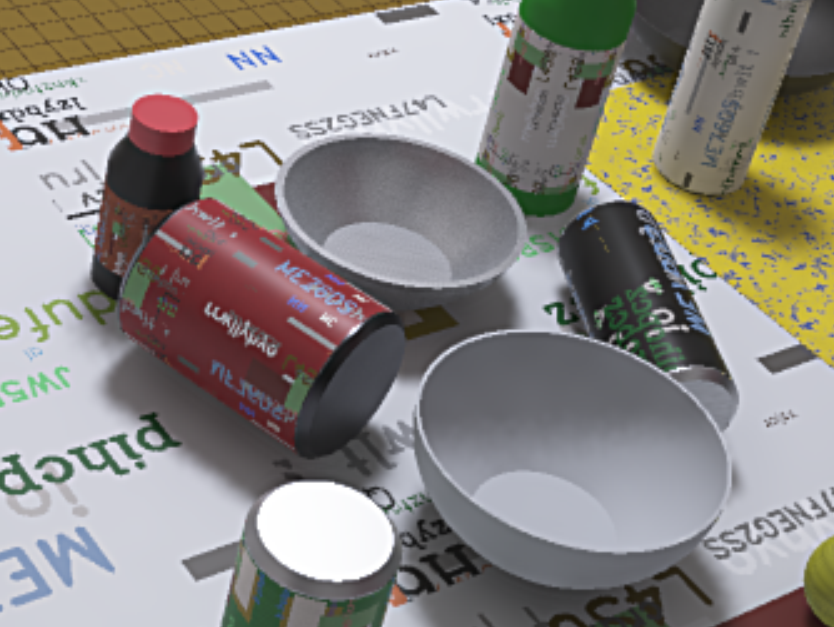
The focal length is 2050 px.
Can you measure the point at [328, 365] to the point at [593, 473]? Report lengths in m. 0.14
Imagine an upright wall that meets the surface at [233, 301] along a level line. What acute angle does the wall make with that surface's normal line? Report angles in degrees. 43
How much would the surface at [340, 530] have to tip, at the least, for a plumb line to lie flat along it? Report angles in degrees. 90
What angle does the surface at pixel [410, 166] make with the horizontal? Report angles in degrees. 58
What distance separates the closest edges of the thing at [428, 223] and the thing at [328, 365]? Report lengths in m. 0.02
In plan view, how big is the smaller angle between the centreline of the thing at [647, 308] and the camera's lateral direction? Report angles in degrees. 78
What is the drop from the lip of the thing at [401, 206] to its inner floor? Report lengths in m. 0.03
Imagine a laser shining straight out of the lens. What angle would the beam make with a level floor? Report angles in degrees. 37
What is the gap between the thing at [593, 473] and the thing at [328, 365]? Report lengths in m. 0.02
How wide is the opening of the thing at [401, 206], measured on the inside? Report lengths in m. 0.12
